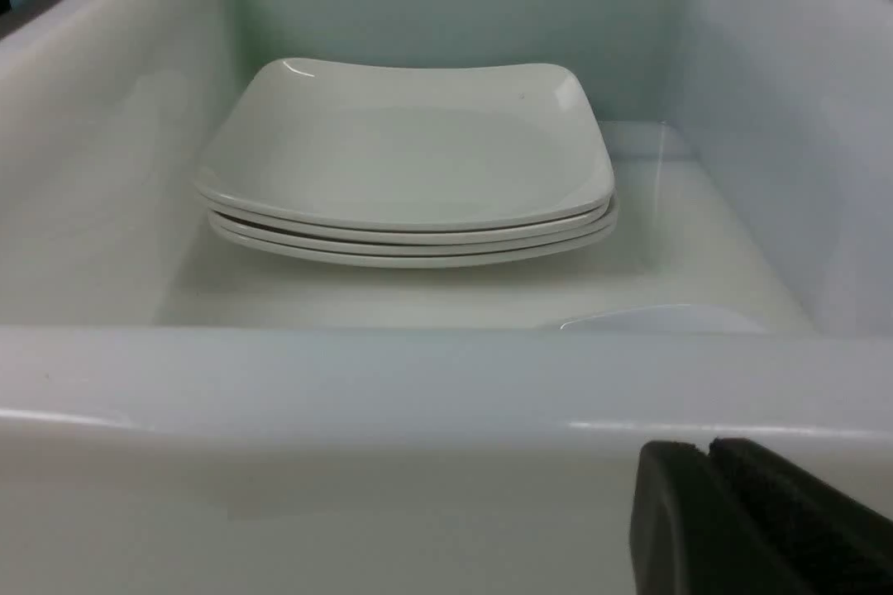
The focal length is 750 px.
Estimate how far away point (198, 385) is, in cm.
13.0
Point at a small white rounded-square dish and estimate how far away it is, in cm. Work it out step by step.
Pixel: (356, 147)
Edges: (212, 142), (606, 150)
Size in pixels = sqrt((606 - 212)^2 + (150 - 142)^2) = 394 px
Physical size ≈ 23.5 cm
Distance from the camera = focal length * physical size / size in pixels = 750 * 23.5 / 394 = 44.7 cm
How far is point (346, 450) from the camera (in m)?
0.124
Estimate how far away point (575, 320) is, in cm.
33.0
